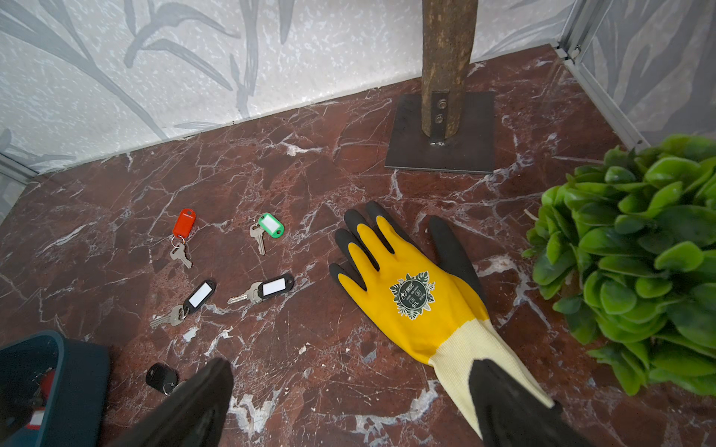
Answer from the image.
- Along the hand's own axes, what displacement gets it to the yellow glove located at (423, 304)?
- Using the gripper's own axes, the move from the fingertips to the yellow glove located at (423, 304) is 73 mm to the right, 91 mm down and 130 mm forward.
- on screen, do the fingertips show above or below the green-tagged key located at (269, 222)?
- In the camera image, the fingertips are below the green-tagged key located at (269, 222).
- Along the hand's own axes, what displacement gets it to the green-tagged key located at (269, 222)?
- It's 121 mm to the left, 74 mm down and 271 mm forward.
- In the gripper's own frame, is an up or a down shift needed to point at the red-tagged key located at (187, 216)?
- In the gripper's own frame, pointing straight at the red-tagged key located at (187, 216) requires the gripper to move down.
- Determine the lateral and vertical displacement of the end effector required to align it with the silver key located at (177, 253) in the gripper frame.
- The in-plane displacement from the gripper axis to the silver key located at (177, 253) amounts to 267 mm to the left and 121 mm down.
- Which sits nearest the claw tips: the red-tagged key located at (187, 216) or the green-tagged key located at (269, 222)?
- The green-tagged key is nearer.
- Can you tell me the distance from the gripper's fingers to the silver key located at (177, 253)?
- roughly 394 mm
